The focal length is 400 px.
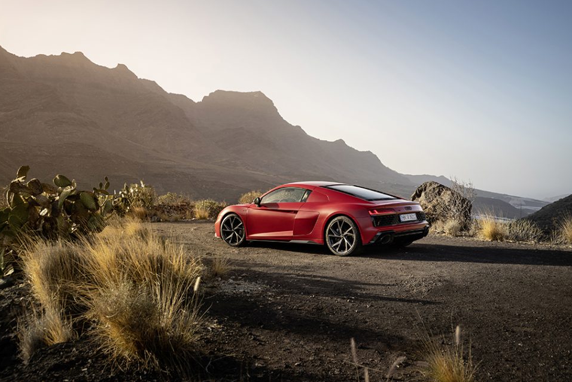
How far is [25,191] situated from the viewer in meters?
6.68

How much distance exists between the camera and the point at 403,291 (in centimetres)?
512

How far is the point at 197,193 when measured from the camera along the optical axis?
71413 mm

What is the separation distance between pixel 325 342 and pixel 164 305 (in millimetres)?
1465

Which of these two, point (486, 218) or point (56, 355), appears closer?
point (56, 355)

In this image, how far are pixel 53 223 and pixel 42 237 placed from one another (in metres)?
0.33

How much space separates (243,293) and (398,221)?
354 centimetres

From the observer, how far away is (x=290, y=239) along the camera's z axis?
785cm

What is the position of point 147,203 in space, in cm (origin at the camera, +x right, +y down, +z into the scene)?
(-589, 55, 1702)

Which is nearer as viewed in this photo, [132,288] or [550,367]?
[550,367]

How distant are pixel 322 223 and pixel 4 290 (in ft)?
16.3

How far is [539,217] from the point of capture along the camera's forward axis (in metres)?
13.0

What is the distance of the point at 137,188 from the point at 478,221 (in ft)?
43.7

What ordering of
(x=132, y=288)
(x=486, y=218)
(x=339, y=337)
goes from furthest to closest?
1. (x=486, y=218)
2. (x=132, y=288)
3. (x=339, y=337)

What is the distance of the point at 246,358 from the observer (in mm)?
3287

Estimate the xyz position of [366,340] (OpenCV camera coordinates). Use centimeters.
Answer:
(74, 137, 364)

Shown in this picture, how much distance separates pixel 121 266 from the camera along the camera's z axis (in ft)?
16.5

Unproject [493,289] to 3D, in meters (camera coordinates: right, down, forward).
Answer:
(2.76, 1.31, 5.25)

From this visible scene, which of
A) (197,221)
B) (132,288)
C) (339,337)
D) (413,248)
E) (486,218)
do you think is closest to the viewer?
(339,337)

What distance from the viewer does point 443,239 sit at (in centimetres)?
1057

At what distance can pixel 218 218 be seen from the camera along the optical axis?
30.0 feet

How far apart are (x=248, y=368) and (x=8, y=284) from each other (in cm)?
451
